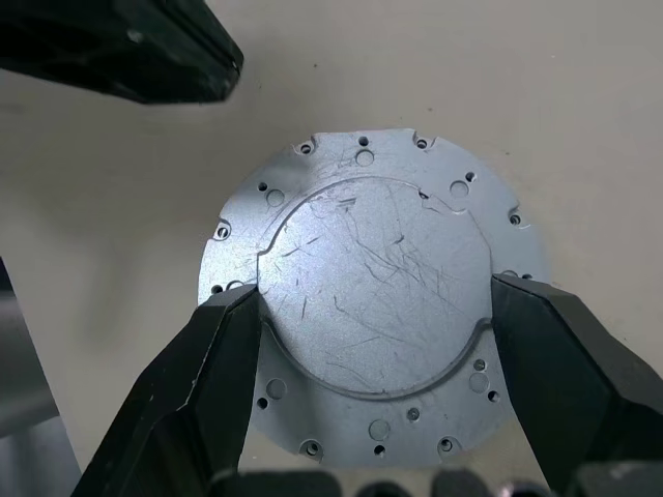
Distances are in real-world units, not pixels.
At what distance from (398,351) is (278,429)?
35mm

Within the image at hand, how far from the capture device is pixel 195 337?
0.071 meters

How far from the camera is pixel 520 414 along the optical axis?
8.4 centimetres

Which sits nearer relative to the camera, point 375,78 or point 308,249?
point 308,249

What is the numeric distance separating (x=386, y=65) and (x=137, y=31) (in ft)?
0.338

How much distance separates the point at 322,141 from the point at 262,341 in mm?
55

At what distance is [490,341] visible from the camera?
0.099 m

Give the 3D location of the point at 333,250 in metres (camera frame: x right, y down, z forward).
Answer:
(0.002, 0.001, 0.103)

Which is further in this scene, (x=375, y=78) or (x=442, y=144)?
(x=375, y=78)

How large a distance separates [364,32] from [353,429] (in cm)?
13.5

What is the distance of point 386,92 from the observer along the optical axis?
0.486ft

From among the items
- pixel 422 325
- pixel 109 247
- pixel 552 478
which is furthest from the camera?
pixel 109 247

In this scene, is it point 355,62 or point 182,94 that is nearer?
point 182,94

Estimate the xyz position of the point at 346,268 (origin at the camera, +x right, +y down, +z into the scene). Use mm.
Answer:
(5, 5, 101)

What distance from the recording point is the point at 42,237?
0.446 feet

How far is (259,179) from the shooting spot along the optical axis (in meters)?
0.110

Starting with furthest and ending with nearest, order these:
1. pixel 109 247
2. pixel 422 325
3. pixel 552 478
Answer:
pixel 109 247
pixel 422 325
pixel 552 478

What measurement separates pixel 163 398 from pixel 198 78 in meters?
0.057

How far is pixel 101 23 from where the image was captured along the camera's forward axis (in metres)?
0.065

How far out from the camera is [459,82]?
0.148 metres

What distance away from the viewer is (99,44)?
0.067 metres

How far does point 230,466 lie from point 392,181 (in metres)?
0.074

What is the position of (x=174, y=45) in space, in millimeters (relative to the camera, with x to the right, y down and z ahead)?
(-26, -36, 71)
